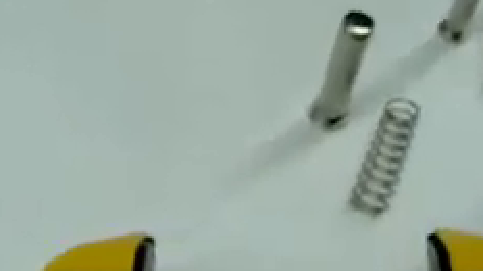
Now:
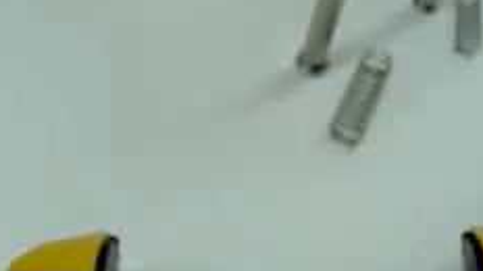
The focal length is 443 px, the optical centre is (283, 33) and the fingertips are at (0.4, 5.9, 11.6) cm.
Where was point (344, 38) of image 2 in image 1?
[365, 84]
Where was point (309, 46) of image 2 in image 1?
[325, 98]
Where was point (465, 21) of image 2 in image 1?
out of view
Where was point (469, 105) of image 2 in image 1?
out of view
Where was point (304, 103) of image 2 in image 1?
[321, 164]
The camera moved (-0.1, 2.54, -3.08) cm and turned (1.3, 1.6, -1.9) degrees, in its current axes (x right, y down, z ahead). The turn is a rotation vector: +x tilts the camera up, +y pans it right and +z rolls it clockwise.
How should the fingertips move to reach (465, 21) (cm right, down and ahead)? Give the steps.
In image 1: out of view, so can't triangulate
Estimated depth ≈ 25.7 cm
Right of the camera ≈ 11.2 cm
Down from the camera ≈ -0.7 cm
Offset = (right, down, depth) - fingertips = (11.2, -0.7, 25.7) - (0.4, 5.9, 11.6) = (10.8, -6.6, 14.1) cm
Between the fingers? no
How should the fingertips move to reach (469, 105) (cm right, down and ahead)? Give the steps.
In image 1: out of view, so can't triangulate
Estimated depth ≈ 21.6 cm
Right of the camera ≈ 9.8 cm
Down from the camera ≈ 3.8 cm
Offset = (right, down, depth) - fingertips = (9.8, 3.8, 21.6) - (0.4, 5.9, 11.6) = (9.4, -2.1, 10.0) cm
Between the fingers? no
